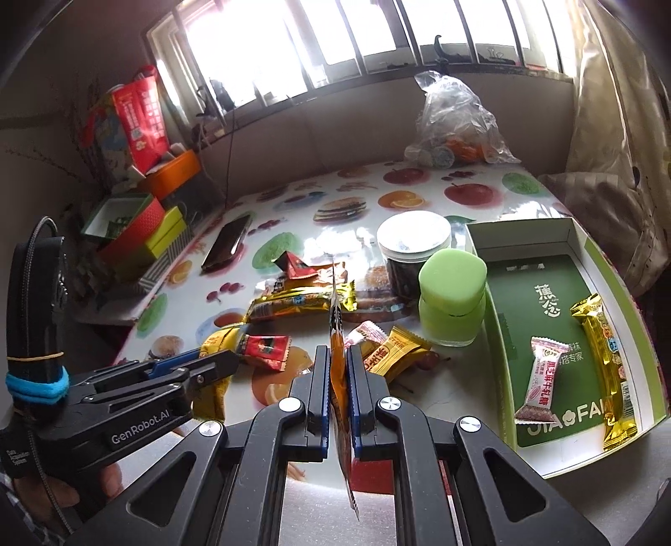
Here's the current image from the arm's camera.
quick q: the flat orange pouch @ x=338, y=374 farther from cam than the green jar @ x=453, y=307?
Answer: Nope.
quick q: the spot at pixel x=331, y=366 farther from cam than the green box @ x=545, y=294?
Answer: Nope.
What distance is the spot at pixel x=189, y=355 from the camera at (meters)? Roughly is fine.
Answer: 0.17 meters.
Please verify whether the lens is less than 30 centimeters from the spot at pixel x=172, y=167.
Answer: Nope.
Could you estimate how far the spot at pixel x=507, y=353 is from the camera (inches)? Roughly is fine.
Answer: It's 7 inches away.
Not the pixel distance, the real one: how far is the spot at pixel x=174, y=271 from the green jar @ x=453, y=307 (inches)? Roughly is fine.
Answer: Approximately 21 inches.
